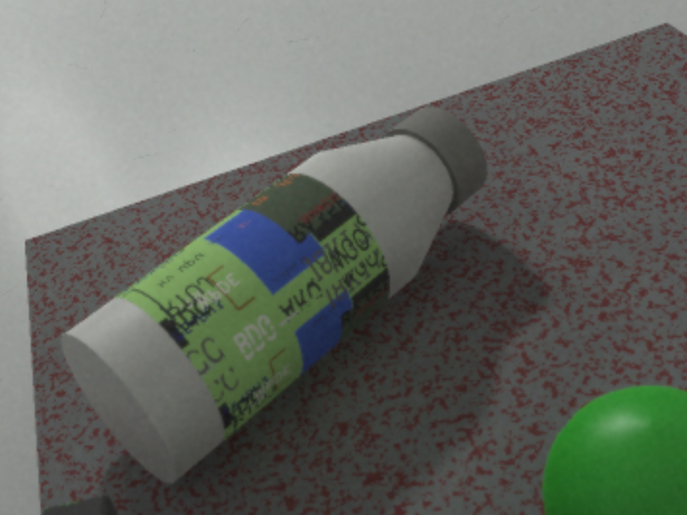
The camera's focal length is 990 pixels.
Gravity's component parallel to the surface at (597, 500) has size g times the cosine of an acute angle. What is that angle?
41 deg

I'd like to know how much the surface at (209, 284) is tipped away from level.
20 deg

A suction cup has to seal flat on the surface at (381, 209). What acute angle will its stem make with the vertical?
50 deg

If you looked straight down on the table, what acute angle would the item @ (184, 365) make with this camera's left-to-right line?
45 deg

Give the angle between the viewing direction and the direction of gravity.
51 deg

